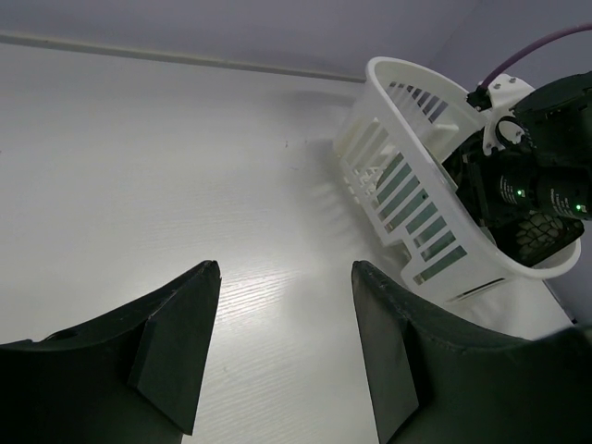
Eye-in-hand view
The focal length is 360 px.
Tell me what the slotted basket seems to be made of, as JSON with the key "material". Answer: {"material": "plastic"}
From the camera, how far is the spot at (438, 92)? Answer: About 65.7 cm.
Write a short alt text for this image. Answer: A robot gripper's view of a pale surface with a white basket of dark equipment on the right.
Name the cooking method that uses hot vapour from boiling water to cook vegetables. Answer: Steaming
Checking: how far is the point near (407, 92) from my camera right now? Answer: About 64.7 cm.
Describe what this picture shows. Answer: Two dark gripper fingers reach over a pale, smooth surface, with a white slotted basket holding dark equipment and a purple cable at the right.
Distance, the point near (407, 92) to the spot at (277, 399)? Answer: About 54.5 cm.
